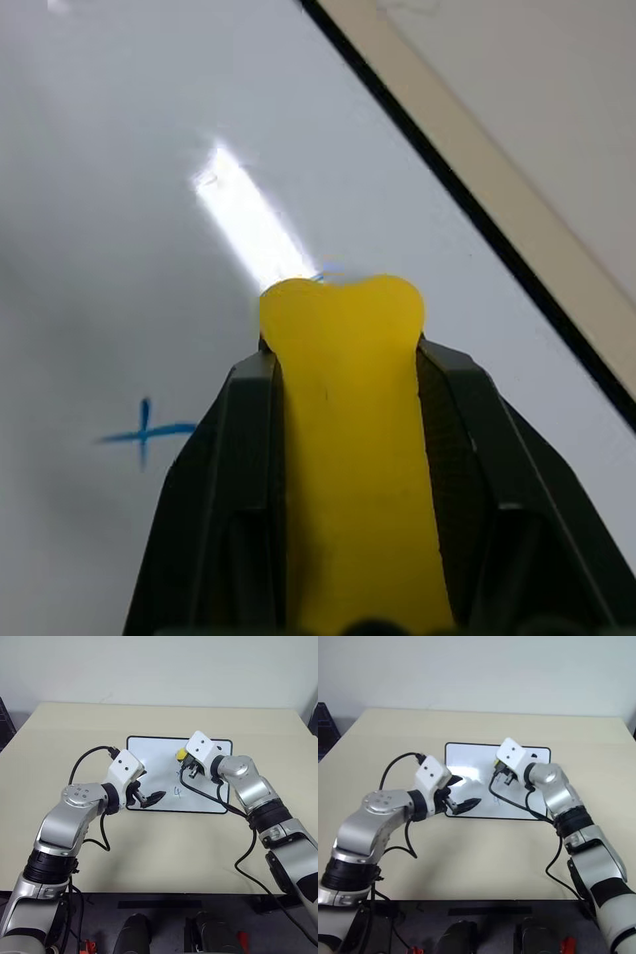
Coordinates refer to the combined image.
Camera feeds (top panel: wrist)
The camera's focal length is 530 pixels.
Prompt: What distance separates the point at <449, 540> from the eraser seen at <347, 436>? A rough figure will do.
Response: Around 22 mm.

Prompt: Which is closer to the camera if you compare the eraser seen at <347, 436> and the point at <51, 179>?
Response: The eraser seen at <347, 436>.

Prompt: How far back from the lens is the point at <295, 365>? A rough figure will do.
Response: Around 94 mm.

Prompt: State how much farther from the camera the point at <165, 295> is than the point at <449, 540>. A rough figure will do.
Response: Around 55 mm.

